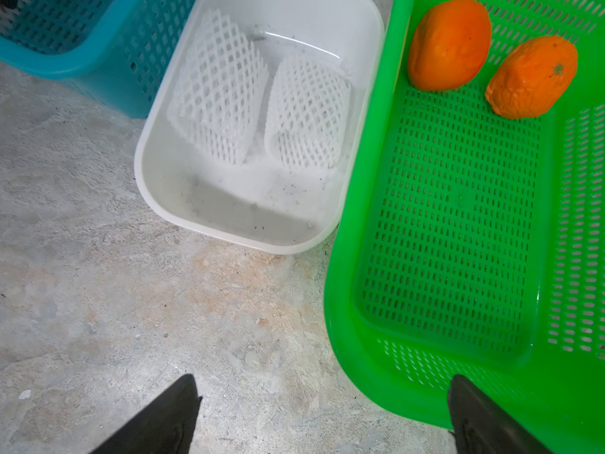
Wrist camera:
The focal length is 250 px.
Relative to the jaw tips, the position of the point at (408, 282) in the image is higher.
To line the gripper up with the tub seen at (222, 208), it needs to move 10cm left.
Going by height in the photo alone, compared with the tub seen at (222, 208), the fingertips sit lower.
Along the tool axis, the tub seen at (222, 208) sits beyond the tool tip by 18cm.
